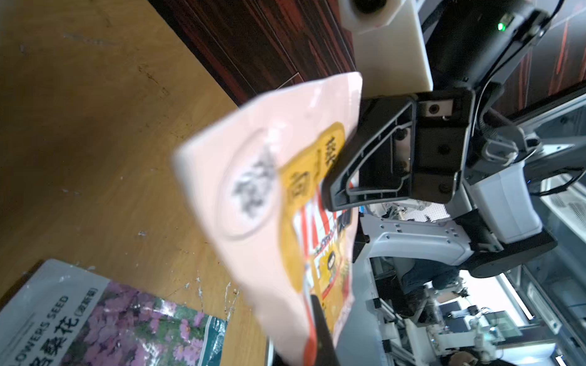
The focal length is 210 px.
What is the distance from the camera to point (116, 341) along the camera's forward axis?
0.564ft

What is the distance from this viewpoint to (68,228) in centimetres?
17.9

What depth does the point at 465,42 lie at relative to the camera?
0.152m

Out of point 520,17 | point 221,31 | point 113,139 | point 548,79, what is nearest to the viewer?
point 520,17

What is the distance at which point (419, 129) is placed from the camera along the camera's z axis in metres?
0.126

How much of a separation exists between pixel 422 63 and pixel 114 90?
1.055ft

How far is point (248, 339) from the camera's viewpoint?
275 millimetres

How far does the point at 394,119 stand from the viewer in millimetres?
115

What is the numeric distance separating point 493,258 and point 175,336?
47.5 centimetres

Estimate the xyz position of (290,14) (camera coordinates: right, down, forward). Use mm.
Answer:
(-2, -312, 420)

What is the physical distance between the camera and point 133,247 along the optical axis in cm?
21.1

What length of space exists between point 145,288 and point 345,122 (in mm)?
233

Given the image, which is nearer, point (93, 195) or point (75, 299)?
point (75, 299)

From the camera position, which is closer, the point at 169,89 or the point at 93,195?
the point at 93,195

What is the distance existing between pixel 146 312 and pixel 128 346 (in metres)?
0.024

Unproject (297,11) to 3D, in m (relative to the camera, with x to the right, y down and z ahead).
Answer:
(0.010, -0.315, 0.416)

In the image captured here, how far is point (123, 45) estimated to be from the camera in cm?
29.7

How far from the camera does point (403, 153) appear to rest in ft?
0.414

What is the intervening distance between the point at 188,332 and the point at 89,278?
0.101m

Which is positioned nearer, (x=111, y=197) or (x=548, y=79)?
(x=111, y=197)

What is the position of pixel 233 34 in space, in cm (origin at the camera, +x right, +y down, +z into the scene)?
(-12.0, -28.7, 44.2)

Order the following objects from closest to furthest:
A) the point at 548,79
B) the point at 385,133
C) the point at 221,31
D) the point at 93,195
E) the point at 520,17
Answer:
the point at 385,133, the point at 520,17, the point at 93,195, the point at 221,31, the point at 548,79

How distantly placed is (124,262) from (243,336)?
0.165 meters
